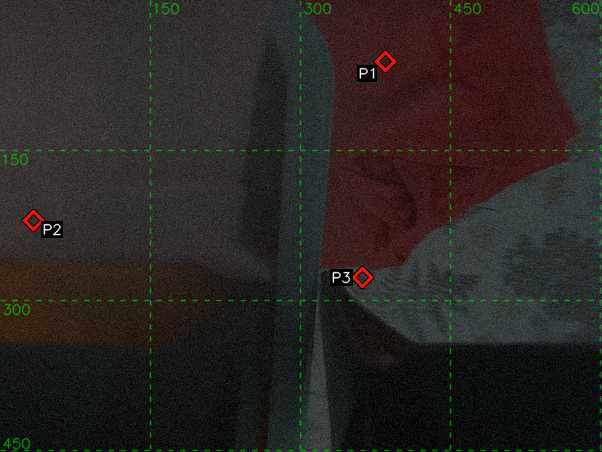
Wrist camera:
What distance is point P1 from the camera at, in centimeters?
21.1 cm
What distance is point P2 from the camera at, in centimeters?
10.3 cm
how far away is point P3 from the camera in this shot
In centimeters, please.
28.4 cm
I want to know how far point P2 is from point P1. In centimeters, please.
19.0 cm
